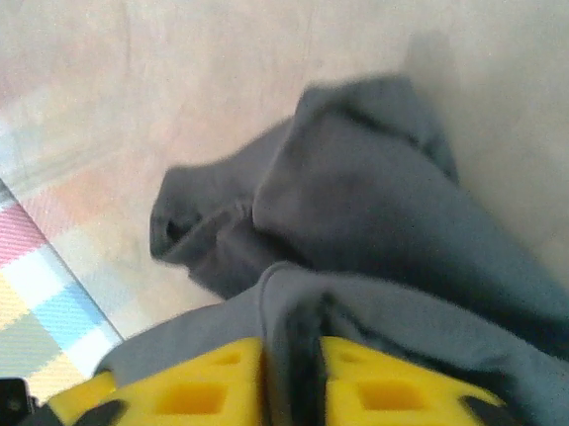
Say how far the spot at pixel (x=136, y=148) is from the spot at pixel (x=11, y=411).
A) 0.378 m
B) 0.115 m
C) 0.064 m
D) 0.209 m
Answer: D)
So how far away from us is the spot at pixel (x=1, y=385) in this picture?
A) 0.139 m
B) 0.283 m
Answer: B)
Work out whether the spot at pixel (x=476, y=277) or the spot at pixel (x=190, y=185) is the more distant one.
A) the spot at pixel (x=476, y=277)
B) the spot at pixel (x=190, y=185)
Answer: B)
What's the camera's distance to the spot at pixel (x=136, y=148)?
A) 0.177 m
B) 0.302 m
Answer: B)
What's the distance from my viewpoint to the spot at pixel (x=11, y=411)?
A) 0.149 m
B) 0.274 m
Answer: B)
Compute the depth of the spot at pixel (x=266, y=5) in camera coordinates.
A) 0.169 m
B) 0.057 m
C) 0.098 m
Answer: A)
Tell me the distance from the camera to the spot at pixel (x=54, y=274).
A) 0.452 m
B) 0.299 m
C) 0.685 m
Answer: C)
